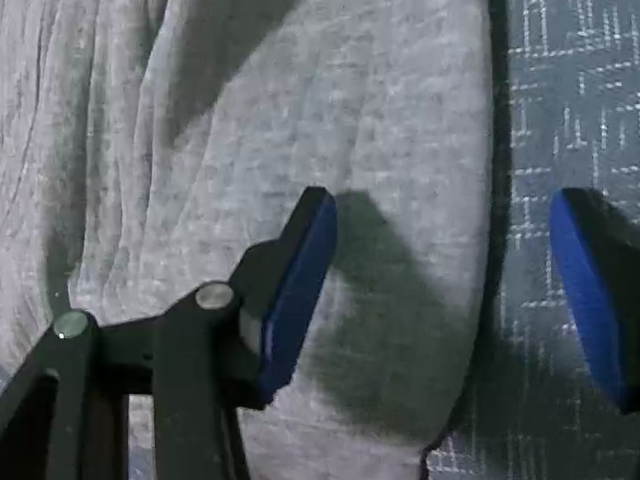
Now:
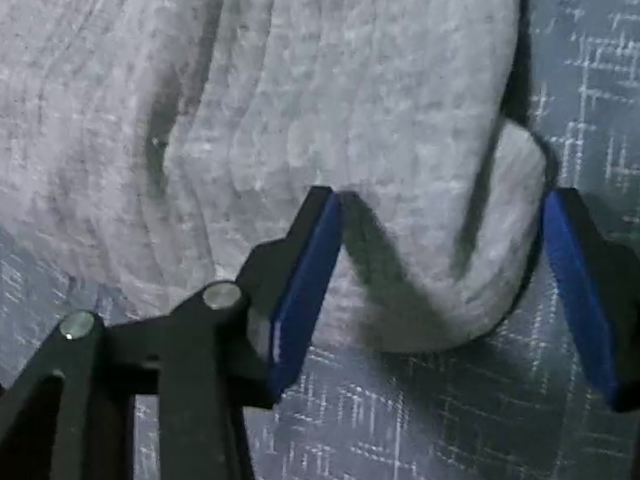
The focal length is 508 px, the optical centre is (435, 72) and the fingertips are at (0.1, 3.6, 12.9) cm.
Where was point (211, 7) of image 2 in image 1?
[75, 175]
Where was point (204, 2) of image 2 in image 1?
[69, 172]
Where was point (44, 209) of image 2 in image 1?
[15, 352]
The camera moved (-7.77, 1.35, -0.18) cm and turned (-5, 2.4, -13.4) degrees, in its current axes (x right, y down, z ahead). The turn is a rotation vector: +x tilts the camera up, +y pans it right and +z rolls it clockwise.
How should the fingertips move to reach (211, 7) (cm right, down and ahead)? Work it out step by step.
Match in image 1: (75, 175)
Lens distortion: too large to triangulate
Estimated depth ≈ 16.2 cm
Right of the camera ≈ -7.7 cm
Down from the camera ≈ -2.2 cm
Offset = (right, down, depth) - fingertips = (-7.7, -2.2, 16.2) - (0.1, 3.6, 12.9) = (-7.8, -5.8, 3.3) cm
Is that point where the fingertips would close? no
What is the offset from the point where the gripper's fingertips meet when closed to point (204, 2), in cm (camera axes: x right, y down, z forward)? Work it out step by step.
Match in image 1: (69, 172)
Lens distortion: too large to triangulate
Estimated depth ≈ 16.1 cm
Right of the camera ≈ -7.9 cm
Down from the camera ≈ -2.4 cm
Offset = (right, down, depth) - fingertips = (-7.9, -2.4, 16.1) - (0.1, 3.6, 12.9) = (-8.0, -6.0, 3.2) cm
Is that point where the fingertips would close? no
